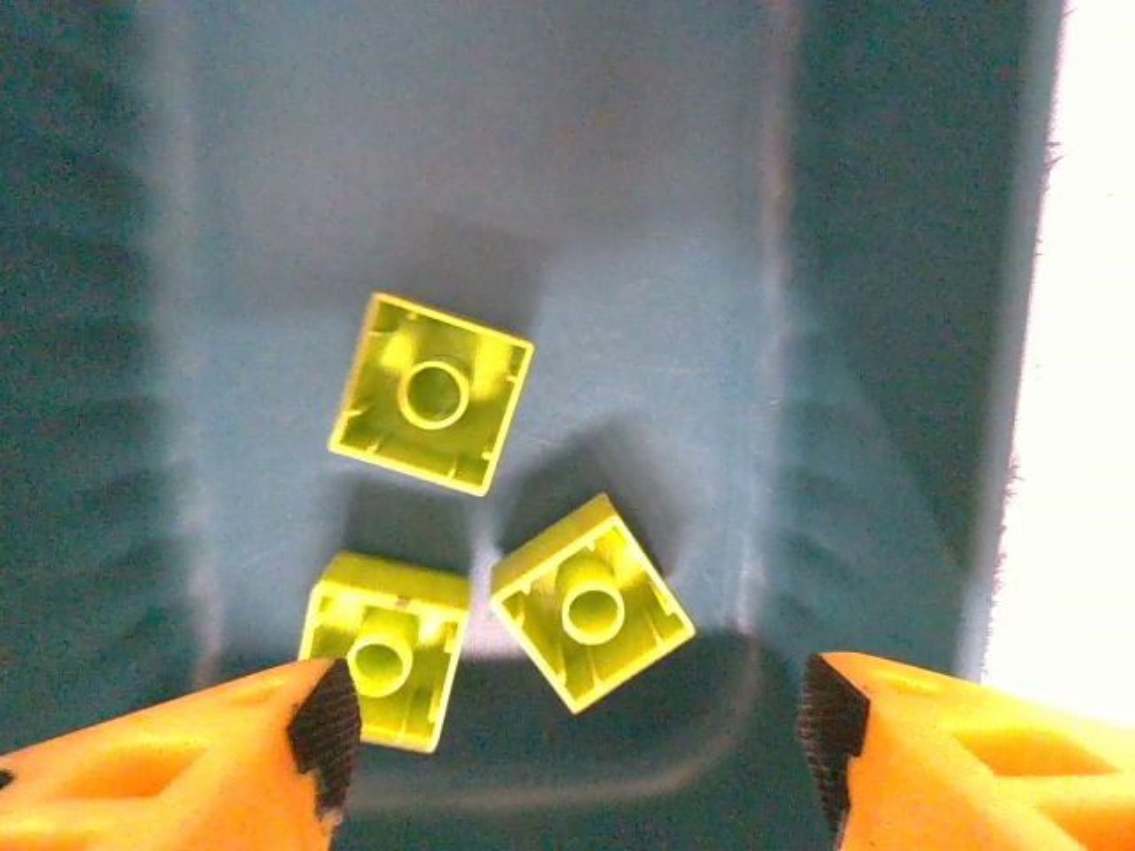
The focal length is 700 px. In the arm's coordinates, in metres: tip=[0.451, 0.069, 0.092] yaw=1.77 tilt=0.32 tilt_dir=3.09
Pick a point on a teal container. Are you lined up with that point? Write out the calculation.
Teal container: at (751, 217)
Going straight down, the gripper lands at: (556, 560)
Gap right in the picture ≈ 0.046 m
Gap up in the picture ≈ 0.073 m
Picture right, in the arm's axes = (cos(yaw), sin(yaw)) = (cos(1.77), sin(1.77)) = (-0.198, 0.980)
Picture up, in the arm's axes = (-sin(yaw), cos(yaw)) = (-0.980, -0.198)
Move = gap right * picture right + gap up * picture up = 0.046 * (-0.198, 0.980) + 0.073 * (-0.980, -0.198) = (-0.081, 0.031) m
Goal = tip + move = (0.451, 0.069) + (-0.081, 0.031) = (0.370, 0.100) m
Length of the move = sqrt((-0.081)^2 + 0.031^2) = 0.087 m
Lined up (within 0.02 m)? 0.087 >= 0.02, so no
